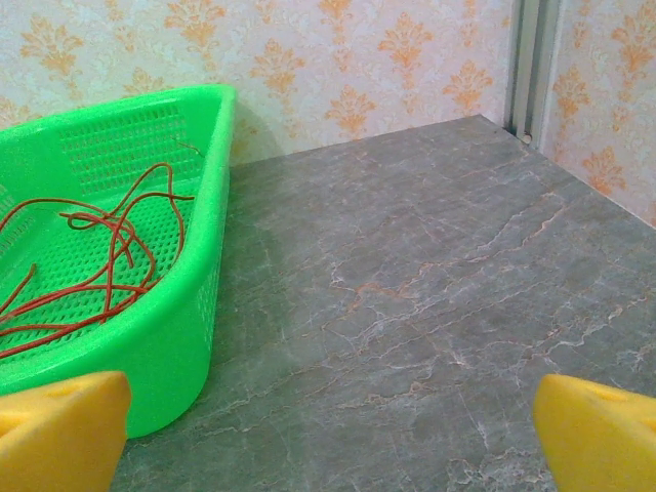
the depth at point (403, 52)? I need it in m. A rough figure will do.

0.44

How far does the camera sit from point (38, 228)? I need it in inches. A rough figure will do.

16

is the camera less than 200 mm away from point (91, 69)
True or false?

false

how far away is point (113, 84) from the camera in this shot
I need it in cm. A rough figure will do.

42

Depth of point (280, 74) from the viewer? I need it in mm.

438

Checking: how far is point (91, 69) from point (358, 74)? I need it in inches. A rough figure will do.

11

